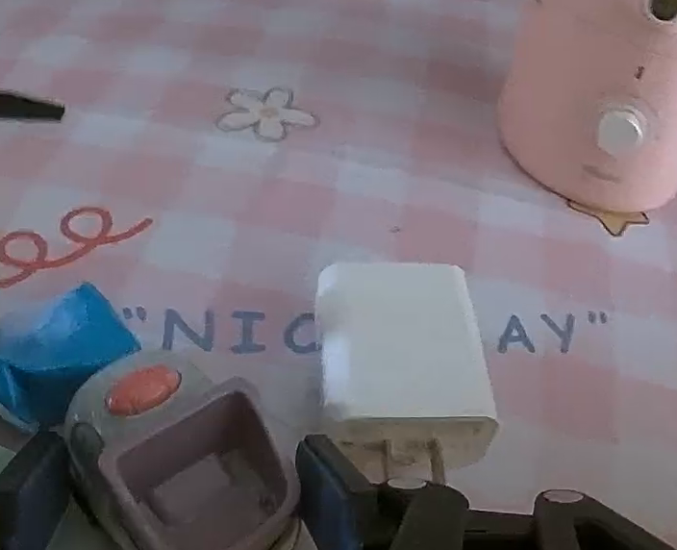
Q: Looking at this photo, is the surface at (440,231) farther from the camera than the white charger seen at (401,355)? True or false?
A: True
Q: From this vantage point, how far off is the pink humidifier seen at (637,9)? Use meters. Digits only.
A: 0.21
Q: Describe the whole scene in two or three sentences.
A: A checkered pink and white tablecloth with doodles and lettering covers the surface. On it are a white plug-in charger, a rounded pink object with a white knob, a shiny blue item and a greyish piece with a square hollow and a reddish oval on it. Dark gripper parts show along the bottom edge.
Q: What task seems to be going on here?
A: A gripper seems to be reaching in to pick up or move a small item on the table.
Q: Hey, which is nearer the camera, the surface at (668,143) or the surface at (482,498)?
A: surface at (482,498)
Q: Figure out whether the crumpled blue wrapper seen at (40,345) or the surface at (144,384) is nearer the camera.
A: surface at (144,384)
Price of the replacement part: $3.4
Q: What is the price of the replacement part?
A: $3.4
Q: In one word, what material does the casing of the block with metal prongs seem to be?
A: Plastic
